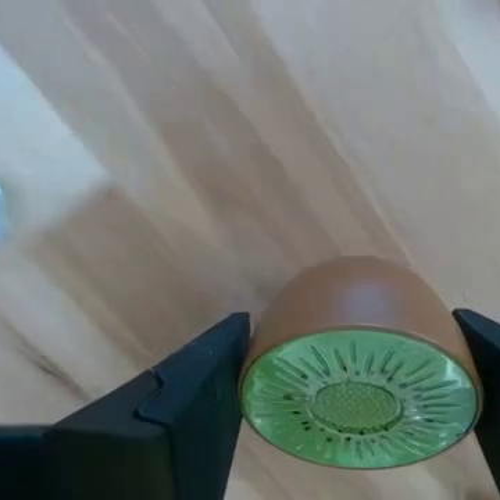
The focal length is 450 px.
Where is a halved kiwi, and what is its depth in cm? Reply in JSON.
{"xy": [359, 396], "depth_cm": 8.6}
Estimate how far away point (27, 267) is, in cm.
12.1
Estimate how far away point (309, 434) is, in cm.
9.3
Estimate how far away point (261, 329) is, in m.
0.089
